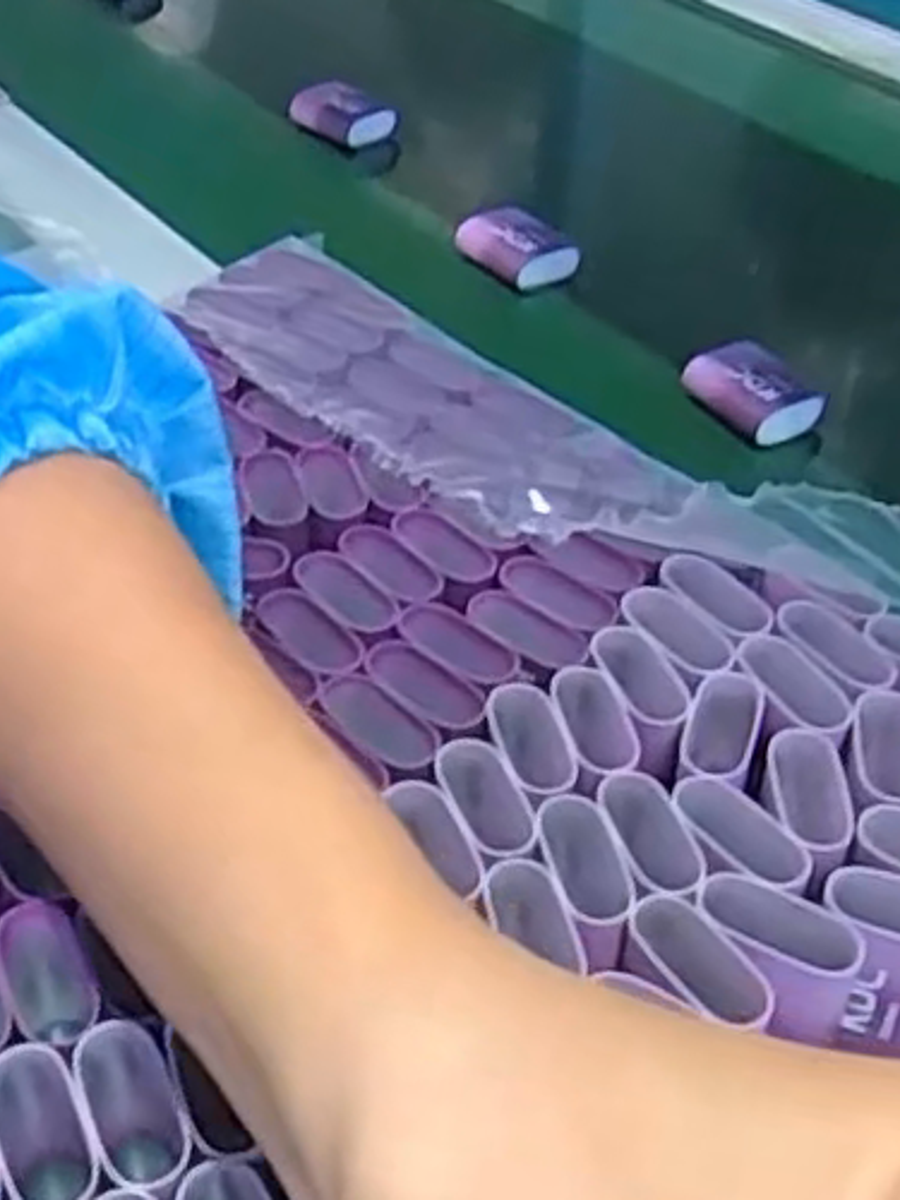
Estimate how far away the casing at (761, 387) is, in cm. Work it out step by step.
Edge pixels: (701, 352), (806, 436)
Actual size ~ 4.7 cm
Size in pixels = sqrt((806 - 701)**2 + (436 - 352)**2) = 134 px
Focal length ~ 1450 px
Depth = focal length * actual size / size in pixels = 1450 * 4.7 / 134 = 50.9 cm
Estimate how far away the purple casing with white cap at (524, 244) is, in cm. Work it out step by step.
Edge pixels: (468, 216), (569, 280)
Actual size ~ 4.9 cm
Size in pixels = sqrt((569 - 468)**2 + (280 - 216)**2) = 120 px
Depth = focal length * actual size / size in pixels = 1450 * 4.9 / 120 = 59.2 cm
